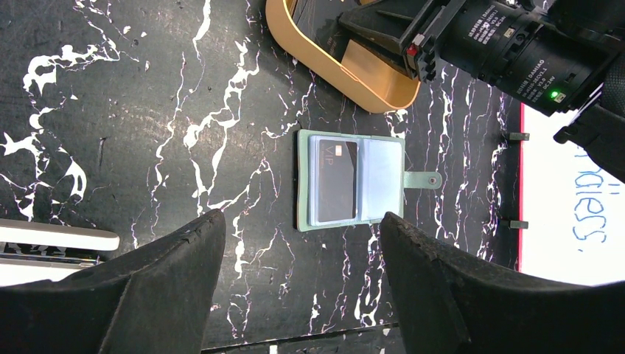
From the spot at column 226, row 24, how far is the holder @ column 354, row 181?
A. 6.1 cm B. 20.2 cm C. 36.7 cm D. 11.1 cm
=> B
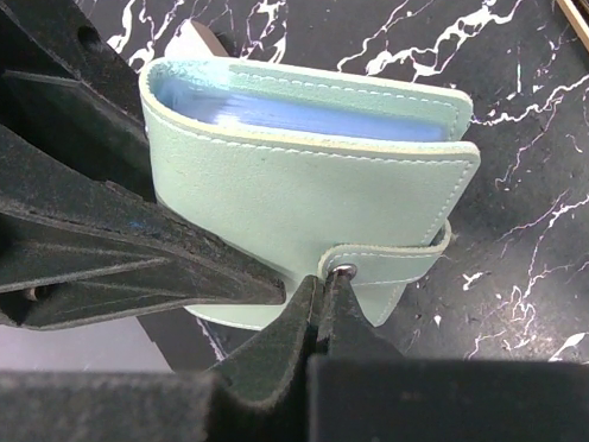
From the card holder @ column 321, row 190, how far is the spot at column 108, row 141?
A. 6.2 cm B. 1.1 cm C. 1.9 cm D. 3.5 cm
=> A
